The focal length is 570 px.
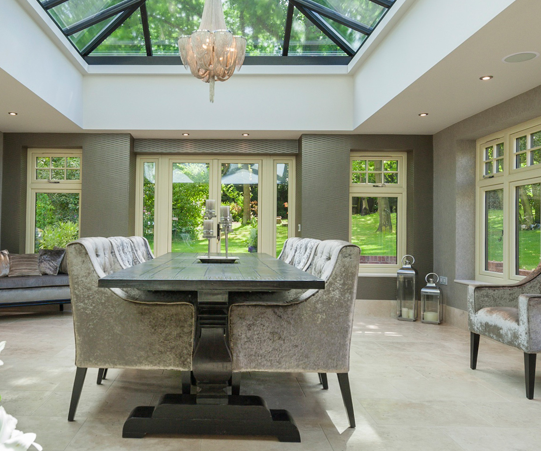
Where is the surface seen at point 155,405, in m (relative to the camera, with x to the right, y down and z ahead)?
(-0.60, 0.93, 2.95)

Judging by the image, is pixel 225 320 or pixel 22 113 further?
pixel 22 113

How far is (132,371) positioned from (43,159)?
4149 millimetres

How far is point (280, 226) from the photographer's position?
293 inches

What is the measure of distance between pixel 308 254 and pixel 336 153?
3.22 metres

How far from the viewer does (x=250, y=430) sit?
8.58 feet

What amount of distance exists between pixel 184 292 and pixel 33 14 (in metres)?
2.84

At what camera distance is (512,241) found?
5639 mm

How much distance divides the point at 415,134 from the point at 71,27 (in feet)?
13.6

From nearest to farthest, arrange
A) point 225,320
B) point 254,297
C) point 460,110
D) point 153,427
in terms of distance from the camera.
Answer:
point 153,427 → point 254,297 → point 225,320 → point 460,110

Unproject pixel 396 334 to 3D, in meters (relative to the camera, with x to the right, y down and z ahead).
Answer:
(1.19, 1.04, 5.61)

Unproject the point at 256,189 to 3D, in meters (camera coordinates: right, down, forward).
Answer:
(-0.19, -0.48, 7.48)

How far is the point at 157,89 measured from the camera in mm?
6553

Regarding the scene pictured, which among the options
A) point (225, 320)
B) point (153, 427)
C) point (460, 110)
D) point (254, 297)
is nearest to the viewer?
point (153, 427)

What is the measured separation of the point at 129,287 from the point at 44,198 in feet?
17.1

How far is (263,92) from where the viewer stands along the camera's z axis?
662cm

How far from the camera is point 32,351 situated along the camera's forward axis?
4345 millimetres

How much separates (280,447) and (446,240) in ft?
15.0

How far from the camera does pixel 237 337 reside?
2.69 metres

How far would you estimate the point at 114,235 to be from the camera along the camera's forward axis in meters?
6.75

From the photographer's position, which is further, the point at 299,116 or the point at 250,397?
the point at 299,116

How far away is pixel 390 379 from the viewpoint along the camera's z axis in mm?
3808
